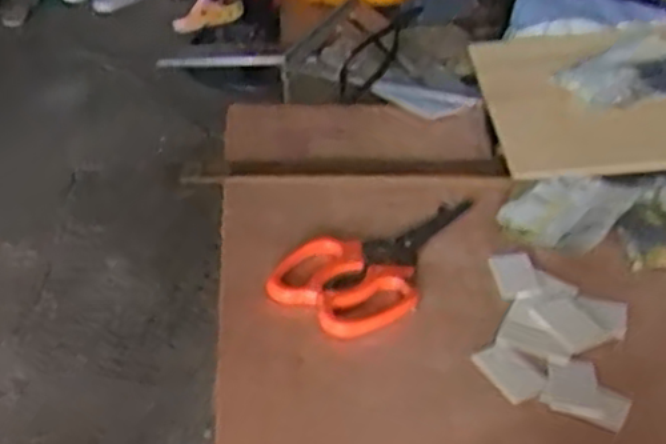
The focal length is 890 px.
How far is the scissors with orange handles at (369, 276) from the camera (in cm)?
59.8
